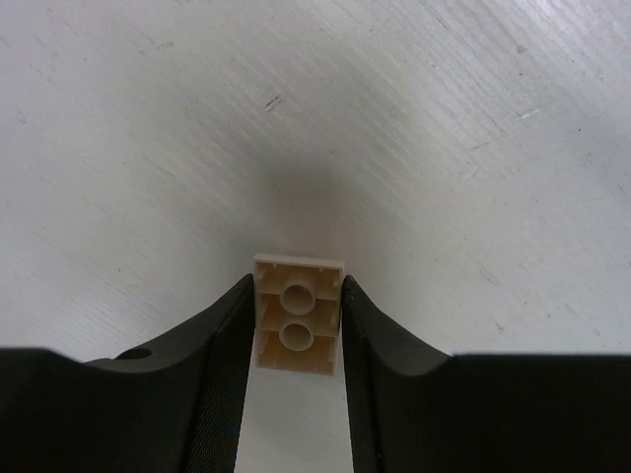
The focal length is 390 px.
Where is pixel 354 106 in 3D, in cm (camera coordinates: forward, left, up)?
(12.7, -1.3, 4.5)

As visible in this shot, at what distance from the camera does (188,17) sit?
0.122 m

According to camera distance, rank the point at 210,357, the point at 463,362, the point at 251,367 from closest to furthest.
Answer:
the point at 463,362, the point at 210,357, the point at 251,367

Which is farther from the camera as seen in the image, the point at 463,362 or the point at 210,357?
the point at 210,357

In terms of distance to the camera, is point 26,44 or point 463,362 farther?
point 26,44

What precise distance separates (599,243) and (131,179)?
0.176 metres

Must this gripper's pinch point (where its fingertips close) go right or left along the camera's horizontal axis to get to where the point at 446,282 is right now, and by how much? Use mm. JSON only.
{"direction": "right", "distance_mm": 57}

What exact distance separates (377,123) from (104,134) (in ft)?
0.332

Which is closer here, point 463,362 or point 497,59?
point 463,362

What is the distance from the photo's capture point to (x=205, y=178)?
14.6 centimetres

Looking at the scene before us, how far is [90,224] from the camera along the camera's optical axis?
162mm

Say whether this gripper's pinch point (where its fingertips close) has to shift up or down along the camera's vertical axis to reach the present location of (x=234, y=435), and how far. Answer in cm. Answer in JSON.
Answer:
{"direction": "down", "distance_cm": 3.6}

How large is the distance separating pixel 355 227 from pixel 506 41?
7.6 cm

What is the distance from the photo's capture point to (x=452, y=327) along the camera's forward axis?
16.0cm

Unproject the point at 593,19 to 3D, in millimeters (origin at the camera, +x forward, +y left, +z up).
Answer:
(108, -79, 63)

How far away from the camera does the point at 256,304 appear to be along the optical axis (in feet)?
0.456

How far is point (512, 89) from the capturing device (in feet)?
0.390

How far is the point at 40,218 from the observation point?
165 millimetres

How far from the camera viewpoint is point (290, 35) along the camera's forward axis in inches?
4.76

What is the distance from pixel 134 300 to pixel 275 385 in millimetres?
78

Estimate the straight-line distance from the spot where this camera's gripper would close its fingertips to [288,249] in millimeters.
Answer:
15

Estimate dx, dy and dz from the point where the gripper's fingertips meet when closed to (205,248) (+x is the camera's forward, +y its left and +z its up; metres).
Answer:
(0.010, 0.039, 0.014)

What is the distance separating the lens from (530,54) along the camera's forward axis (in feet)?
0.374

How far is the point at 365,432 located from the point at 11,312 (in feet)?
0.658

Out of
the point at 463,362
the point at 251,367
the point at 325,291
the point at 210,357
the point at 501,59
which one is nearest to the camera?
the point at 463,362

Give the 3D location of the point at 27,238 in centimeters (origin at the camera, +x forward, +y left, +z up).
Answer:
(17.1, 12.9, 0.2)

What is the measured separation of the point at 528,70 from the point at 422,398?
112 mm
